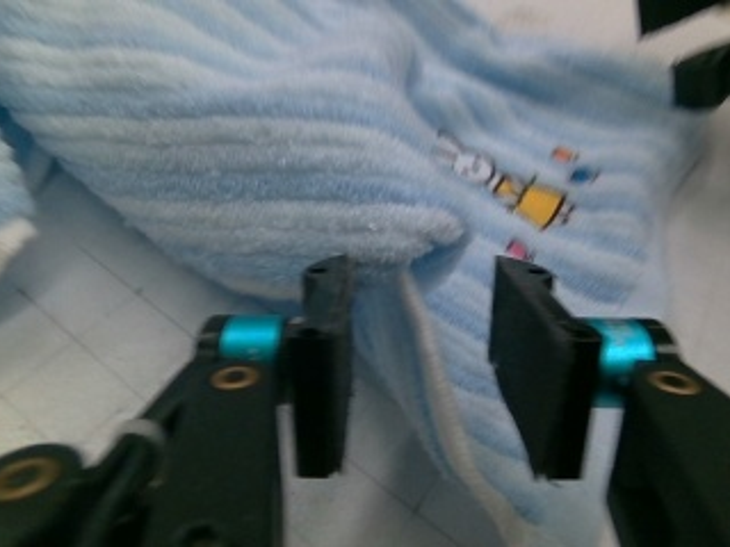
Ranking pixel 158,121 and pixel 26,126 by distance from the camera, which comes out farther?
pixel 26,126
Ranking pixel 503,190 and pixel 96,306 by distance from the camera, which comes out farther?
pixel 503,190
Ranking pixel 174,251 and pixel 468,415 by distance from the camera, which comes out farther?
pixel 174,251
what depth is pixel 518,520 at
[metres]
0.095
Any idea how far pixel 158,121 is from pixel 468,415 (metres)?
0.109
